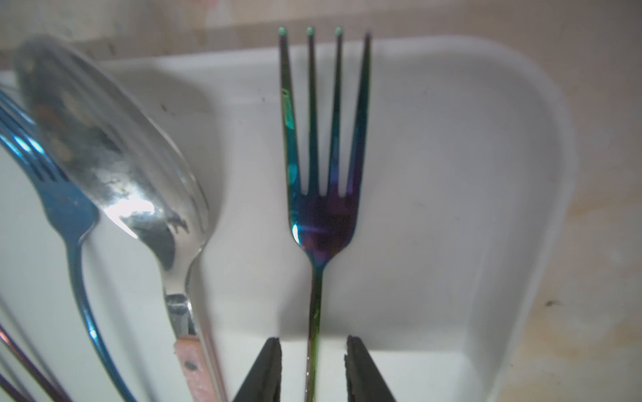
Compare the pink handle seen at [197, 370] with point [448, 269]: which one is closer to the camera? point [448, 269]
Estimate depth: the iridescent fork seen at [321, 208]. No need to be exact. 8 centimetres
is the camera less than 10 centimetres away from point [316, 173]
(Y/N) Y
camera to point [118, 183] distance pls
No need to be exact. 7 centimetres
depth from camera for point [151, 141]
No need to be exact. 7 centimetres
